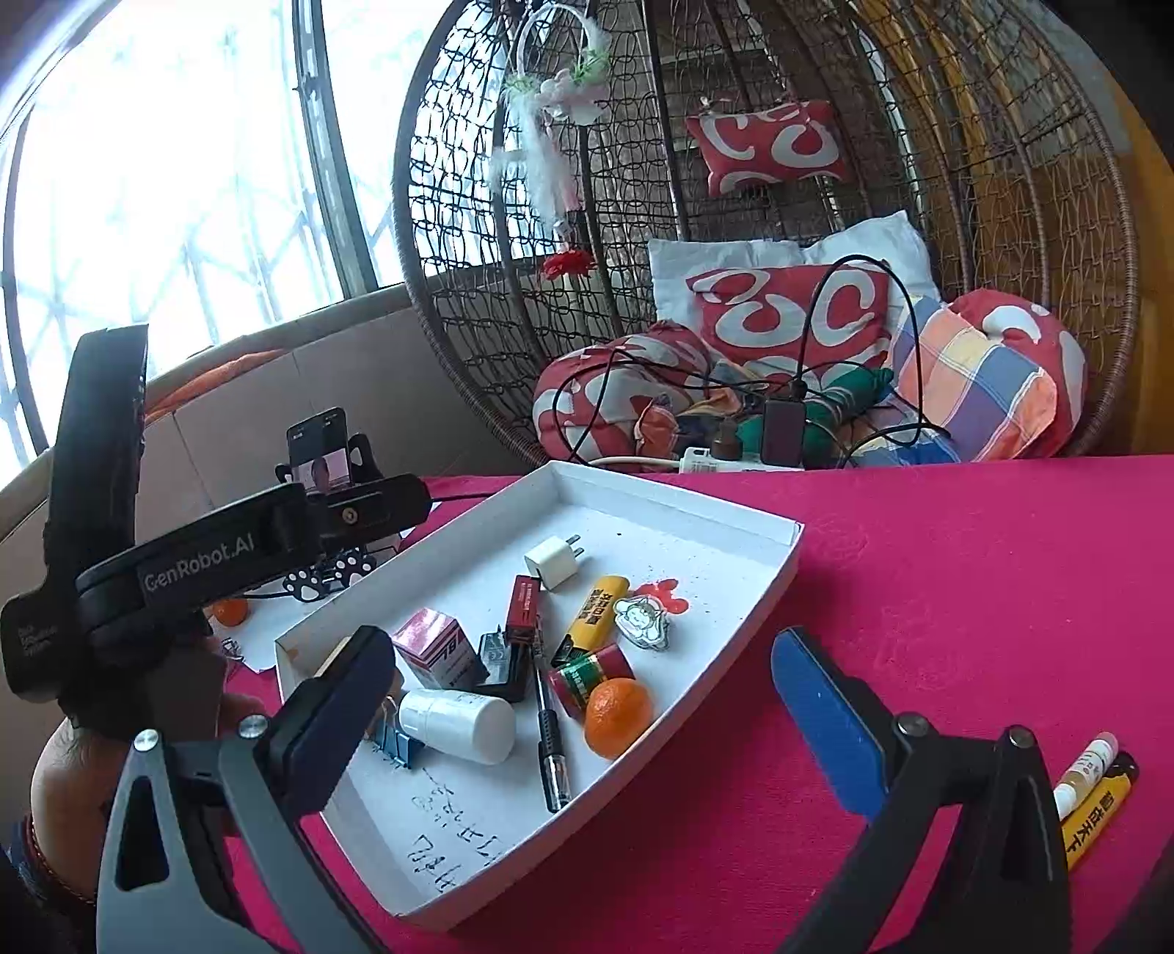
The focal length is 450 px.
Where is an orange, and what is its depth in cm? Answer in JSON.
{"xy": [621, 704], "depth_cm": 18.5}
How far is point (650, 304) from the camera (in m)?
0.832
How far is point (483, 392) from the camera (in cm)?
52.9
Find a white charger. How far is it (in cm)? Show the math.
Location: (552, 561)
Endpoints: (544, 540), (569, 577)
Size in pixels = √((569 − 544)² + (577 − 540)²) = 45 px
Physical size ≈ 3.3 cm
Depth = focal length × physical size / size in pixels = 450 × 3.3 / 45 = 33.0 cm
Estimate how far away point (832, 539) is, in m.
0.291
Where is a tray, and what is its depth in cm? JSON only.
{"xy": [438, 836], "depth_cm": 17.2}
